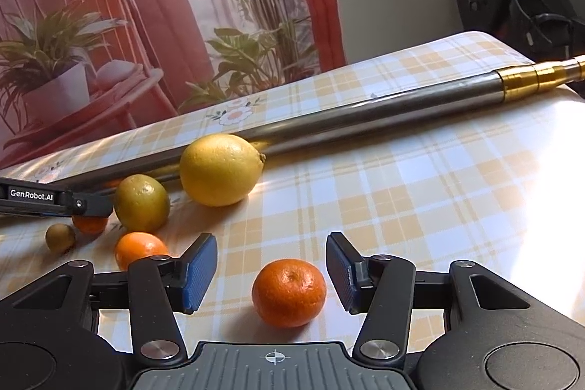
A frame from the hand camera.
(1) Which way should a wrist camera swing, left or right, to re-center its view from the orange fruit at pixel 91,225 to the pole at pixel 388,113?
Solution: right
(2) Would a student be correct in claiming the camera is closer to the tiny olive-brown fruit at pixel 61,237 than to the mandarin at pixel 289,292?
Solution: no
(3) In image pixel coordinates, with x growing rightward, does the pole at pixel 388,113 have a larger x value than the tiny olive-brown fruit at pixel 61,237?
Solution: yes
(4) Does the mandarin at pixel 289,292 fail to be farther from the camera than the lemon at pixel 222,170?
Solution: yes
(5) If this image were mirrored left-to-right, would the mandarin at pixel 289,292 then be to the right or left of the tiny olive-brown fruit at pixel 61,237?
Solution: left
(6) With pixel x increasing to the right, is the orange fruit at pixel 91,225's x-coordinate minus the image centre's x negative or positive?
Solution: negative
